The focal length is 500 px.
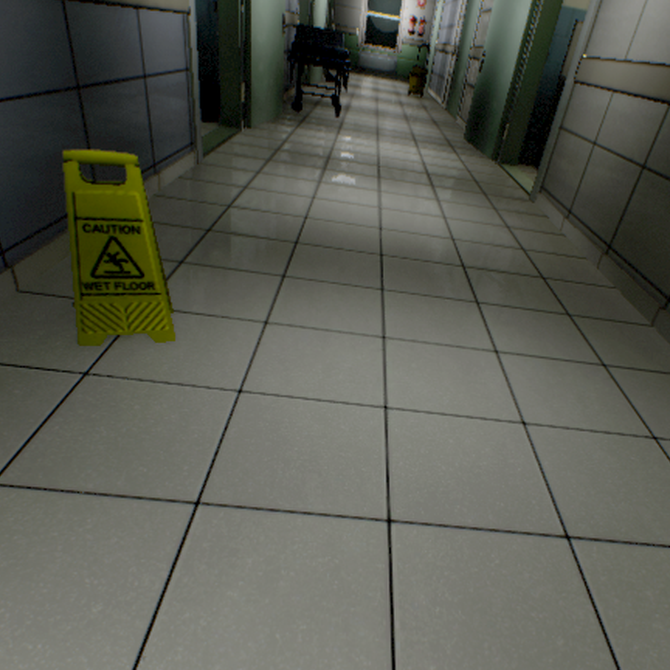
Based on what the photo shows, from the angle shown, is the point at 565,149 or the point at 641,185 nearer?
the point at 641,185

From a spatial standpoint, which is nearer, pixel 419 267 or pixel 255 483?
pixel 255 483

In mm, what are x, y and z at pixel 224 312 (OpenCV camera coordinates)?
(-459, -79, 2189)

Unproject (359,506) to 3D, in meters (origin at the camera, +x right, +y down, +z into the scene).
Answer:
(0.07, 0.47, 1.30)

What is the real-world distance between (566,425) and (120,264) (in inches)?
65.6

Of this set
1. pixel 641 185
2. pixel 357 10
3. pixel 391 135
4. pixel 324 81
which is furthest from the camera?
pixel 357 10

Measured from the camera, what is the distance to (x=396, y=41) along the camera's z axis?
16643mm

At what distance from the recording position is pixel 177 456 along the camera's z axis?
142 centimetres

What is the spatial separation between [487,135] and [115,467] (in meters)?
6.32

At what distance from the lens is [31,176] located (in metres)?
2.25

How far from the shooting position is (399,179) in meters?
4.83

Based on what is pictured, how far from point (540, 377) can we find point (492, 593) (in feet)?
3.61

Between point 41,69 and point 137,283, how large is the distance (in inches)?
43.2

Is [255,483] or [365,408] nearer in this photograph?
[255,483]

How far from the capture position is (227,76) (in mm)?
5563

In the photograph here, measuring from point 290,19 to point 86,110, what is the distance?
660cm

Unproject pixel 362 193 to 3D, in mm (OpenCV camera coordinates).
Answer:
(245, -1119, 4208)

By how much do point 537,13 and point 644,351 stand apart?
4.73 metres

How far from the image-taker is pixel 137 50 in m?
3.16

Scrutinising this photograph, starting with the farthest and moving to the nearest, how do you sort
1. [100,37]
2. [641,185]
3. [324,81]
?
[324,81] > [641,185] > [100,37]

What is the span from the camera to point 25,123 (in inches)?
86.6

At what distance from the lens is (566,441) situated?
1629 mm

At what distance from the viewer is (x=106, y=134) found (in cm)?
285
